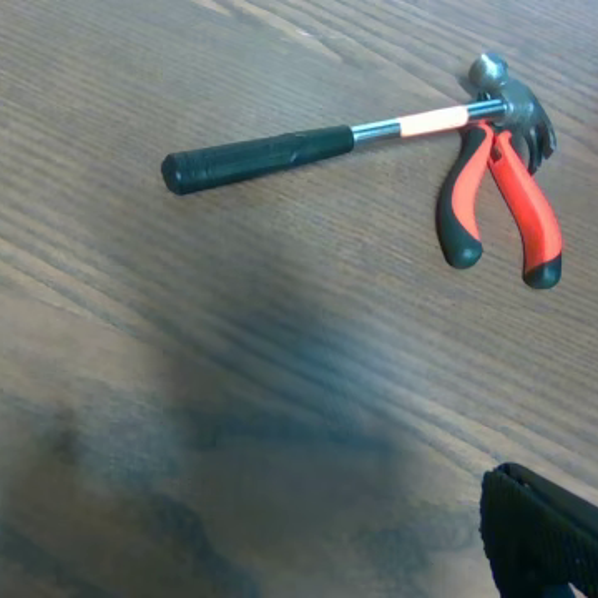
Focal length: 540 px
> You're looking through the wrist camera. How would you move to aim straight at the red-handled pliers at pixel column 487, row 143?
12.2 centimetres right / 2.9 centimetres up
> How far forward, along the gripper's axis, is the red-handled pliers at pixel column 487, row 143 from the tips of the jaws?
18.1 centimetres
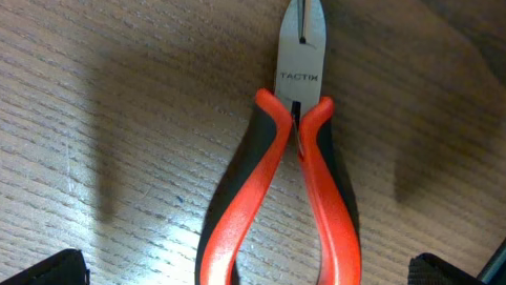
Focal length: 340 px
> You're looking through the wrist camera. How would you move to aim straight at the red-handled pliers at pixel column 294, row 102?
1.3 centimetres right / 4.2 centimetres up
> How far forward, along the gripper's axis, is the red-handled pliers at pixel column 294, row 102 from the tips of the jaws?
2.1 centimetres
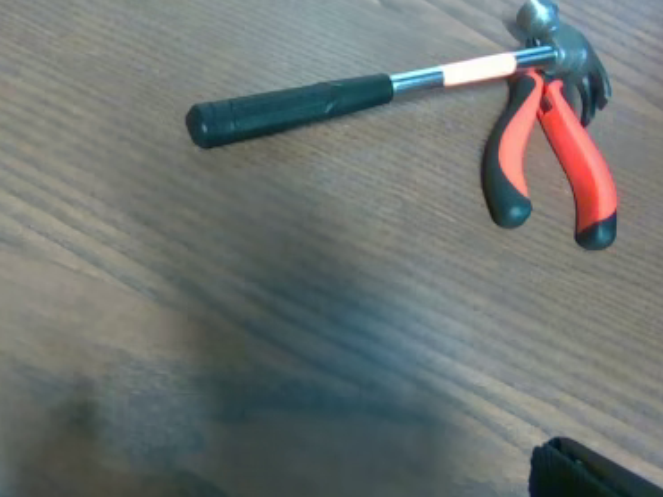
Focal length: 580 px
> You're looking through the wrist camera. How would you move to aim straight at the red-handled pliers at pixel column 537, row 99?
12.2 centimetres right / 2.7 centimetres up
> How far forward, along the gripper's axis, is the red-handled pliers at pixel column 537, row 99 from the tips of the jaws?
17.9 centimetres
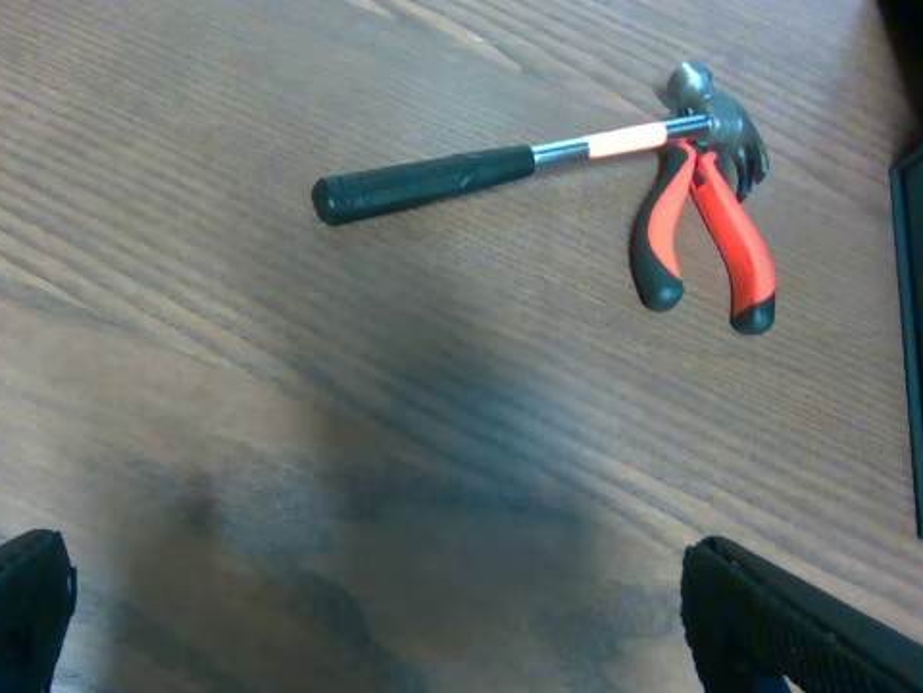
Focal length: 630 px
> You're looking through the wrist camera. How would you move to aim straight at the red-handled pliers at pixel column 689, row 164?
12.2 centimetres right / 2.9 centimetres up
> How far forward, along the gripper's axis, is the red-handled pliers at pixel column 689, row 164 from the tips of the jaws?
18.2 centimetres
